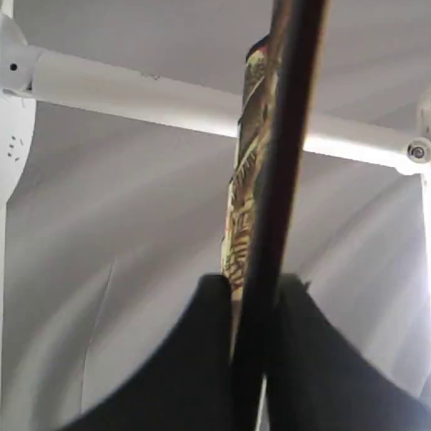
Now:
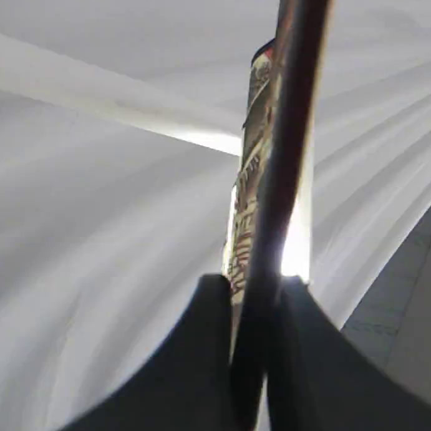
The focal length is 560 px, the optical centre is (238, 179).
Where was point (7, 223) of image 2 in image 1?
[123, 243]
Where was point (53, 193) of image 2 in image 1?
[162, 212]
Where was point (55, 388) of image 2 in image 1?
hidden
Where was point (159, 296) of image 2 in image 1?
hidden
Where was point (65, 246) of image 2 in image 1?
[176, 261]
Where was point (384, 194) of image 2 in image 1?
out of view
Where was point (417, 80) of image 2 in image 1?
out of view
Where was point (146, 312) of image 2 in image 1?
hidden
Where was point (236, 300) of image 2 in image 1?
on the gripper
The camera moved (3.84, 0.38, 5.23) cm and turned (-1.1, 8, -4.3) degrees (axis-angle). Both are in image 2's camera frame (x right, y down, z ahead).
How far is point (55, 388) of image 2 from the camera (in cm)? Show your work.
Match in image 1: hidden, so can't triangulate
Estimated depth ≈ 137.0 cm
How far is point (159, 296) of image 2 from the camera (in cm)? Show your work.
Match in image 1: hidden, so can't triangulate
Estimated depth ≈ 133.8 cm
